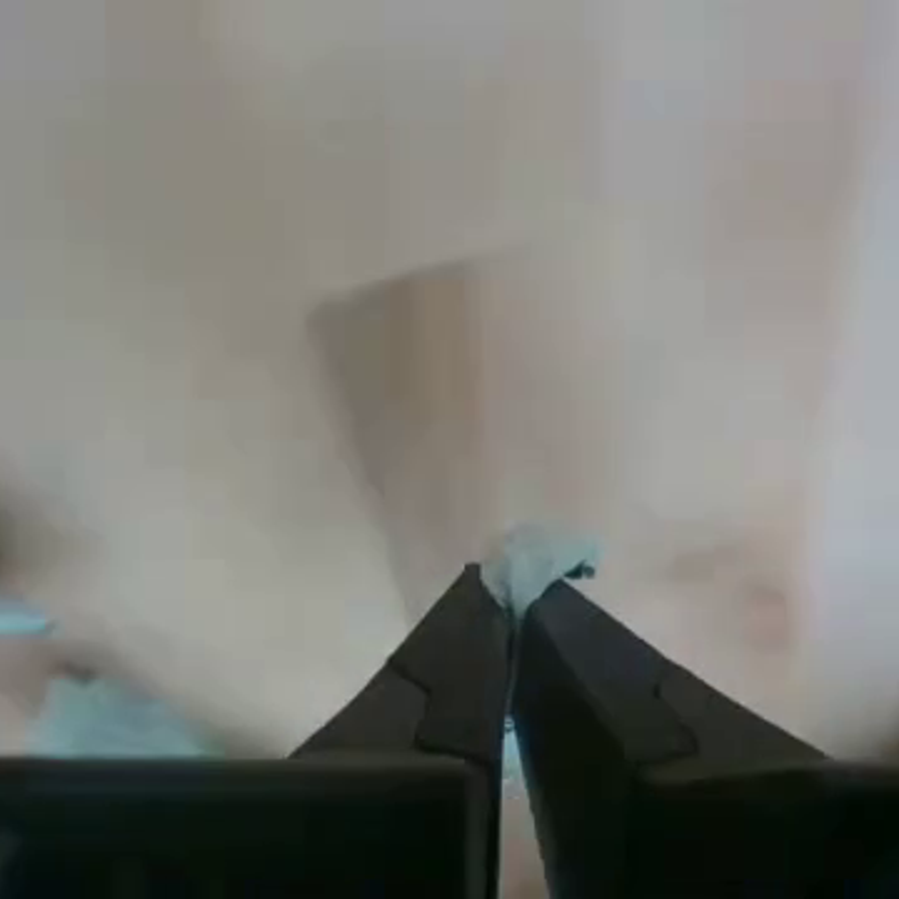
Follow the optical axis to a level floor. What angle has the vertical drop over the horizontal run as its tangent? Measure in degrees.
51

